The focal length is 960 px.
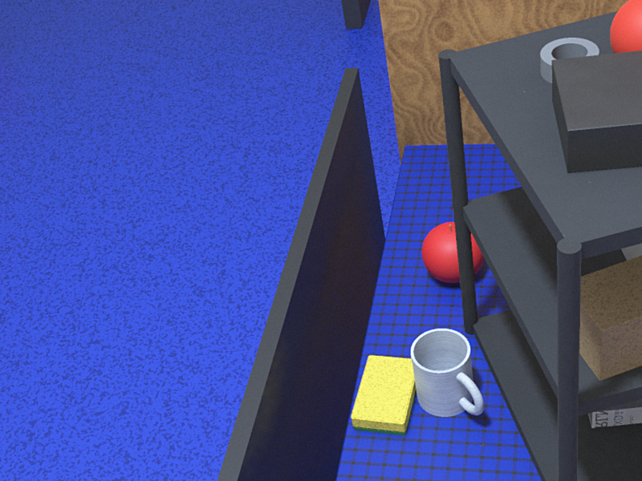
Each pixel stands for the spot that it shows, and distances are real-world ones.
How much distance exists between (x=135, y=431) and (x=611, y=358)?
132.6 centimetres

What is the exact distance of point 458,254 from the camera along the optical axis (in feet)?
3.640

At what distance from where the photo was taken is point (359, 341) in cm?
147.3

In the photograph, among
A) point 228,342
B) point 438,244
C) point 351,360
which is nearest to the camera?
point 438,244

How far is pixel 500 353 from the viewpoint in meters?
1.140

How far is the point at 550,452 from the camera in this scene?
102.6cm

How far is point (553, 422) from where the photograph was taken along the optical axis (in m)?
1.054

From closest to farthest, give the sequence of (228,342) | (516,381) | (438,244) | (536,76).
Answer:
1. (536,76)
2. (516,381)
3. (438,244)
4. (228,342)

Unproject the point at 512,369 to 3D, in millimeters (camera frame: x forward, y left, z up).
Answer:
(1119, -222, -149)

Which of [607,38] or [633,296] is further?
[607,38]

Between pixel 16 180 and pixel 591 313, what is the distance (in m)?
2.208

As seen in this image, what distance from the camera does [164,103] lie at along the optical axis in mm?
2914

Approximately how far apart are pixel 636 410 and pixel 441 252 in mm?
316

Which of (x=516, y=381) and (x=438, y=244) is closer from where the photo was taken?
(x=516, y=381)

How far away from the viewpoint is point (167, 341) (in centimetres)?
214.8

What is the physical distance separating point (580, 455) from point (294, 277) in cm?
37.2

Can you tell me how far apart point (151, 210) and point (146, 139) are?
338mm

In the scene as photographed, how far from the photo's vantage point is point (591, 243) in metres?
0.717

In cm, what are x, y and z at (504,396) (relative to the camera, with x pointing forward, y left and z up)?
(110.2, -21.0, -17.8)

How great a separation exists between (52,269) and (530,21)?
1487 mm

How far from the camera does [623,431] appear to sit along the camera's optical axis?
1.030 m

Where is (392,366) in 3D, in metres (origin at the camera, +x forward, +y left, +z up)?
(1.142, -0.085, -0.150)
